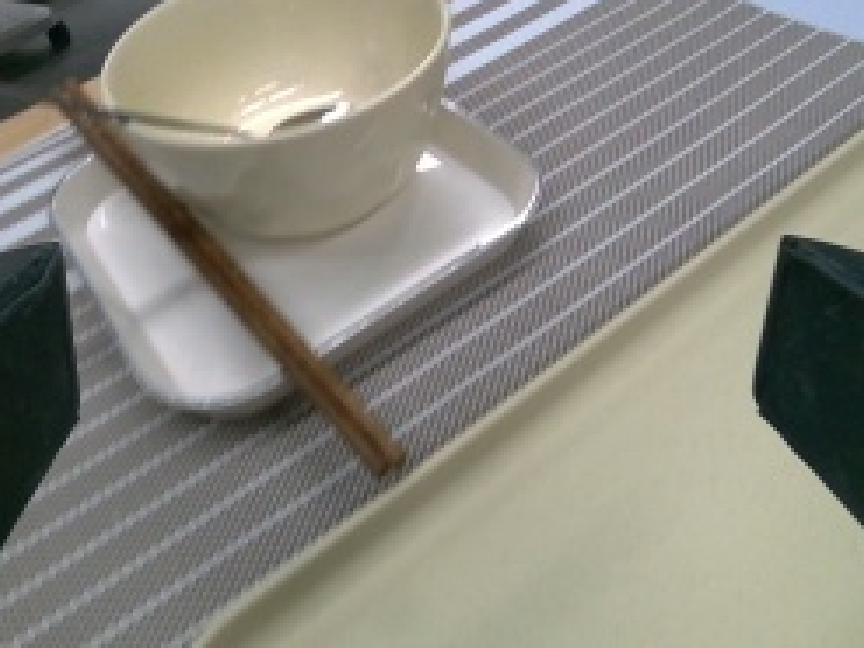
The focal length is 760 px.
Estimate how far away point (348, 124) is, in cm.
22.0
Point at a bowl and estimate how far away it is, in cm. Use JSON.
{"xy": [302, 40], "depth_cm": 31.0}
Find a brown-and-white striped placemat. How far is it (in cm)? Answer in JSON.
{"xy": [673, 96], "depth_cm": 30.8}
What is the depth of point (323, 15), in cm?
30.6
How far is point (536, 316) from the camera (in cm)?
24.0
